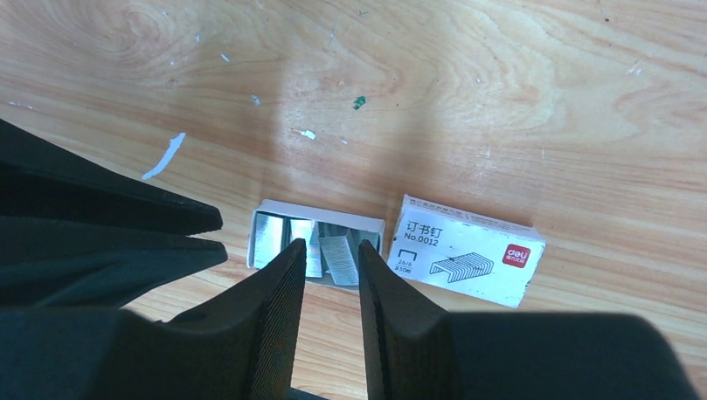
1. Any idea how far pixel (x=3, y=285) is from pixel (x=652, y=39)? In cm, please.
21.3 centimeters
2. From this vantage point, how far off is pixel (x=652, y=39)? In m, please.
0.128 meters
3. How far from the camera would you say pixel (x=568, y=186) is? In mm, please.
147 millimeters
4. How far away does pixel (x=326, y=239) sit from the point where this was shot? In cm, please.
15.3 centimeters
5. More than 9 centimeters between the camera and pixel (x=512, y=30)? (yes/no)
yes
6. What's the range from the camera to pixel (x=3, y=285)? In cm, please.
9.9 centimeters
